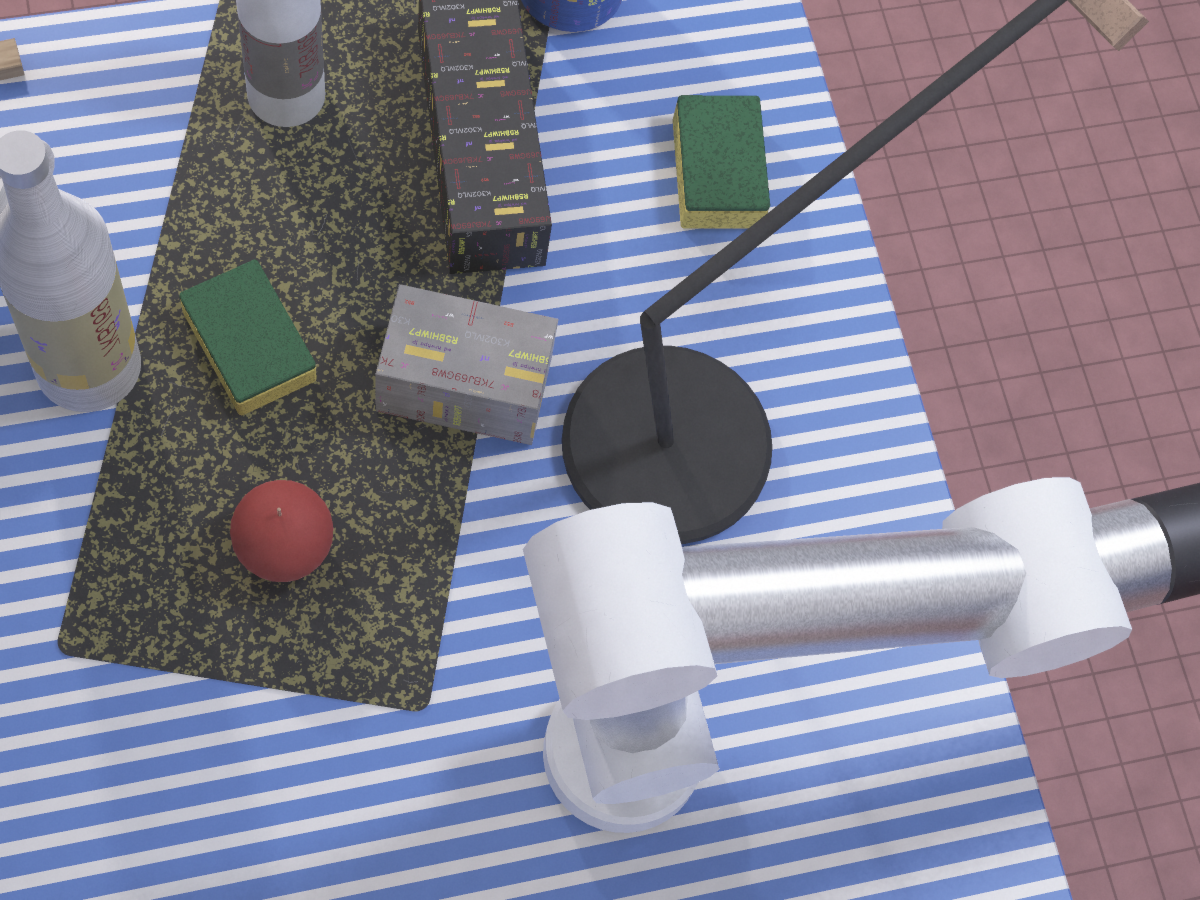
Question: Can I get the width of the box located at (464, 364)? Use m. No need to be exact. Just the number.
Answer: 0.1

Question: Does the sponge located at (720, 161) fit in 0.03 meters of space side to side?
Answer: no

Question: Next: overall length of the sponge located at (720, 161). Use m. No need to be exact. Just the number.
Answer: 0.1

